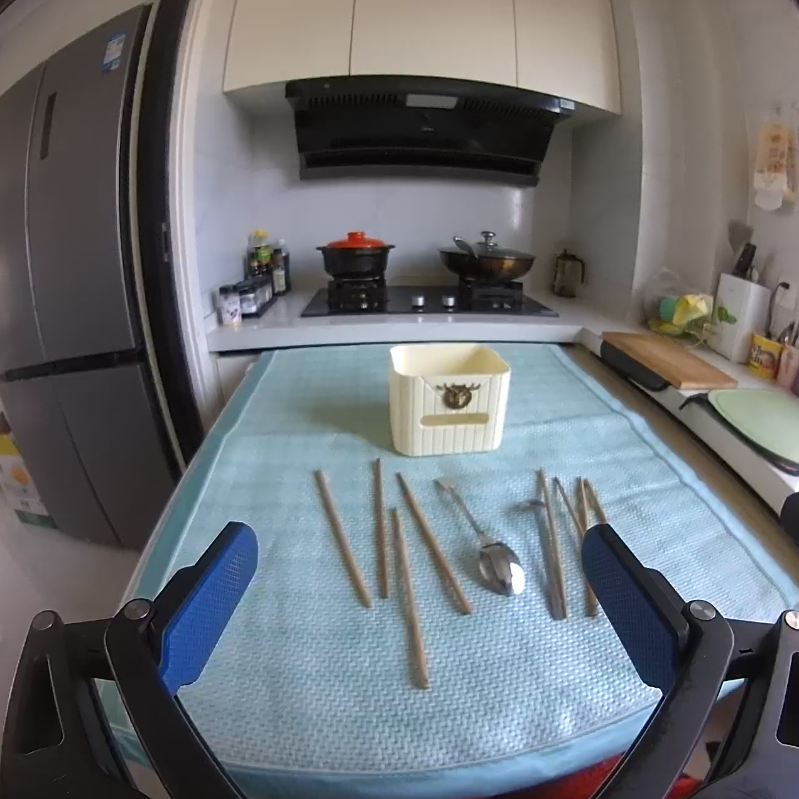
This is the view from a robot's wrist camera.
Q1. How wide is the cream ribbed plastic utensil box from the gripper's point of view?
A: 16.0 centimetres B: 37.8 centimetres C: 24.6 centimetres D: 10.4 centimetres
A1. A

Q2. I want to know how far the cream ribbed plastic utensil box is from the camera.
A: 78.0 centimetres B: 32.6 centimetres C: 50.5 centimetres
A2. C

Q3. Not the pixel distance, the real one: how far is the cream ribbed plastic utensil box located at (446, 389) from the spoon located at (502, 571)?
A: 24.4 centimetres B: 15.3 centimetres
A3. A

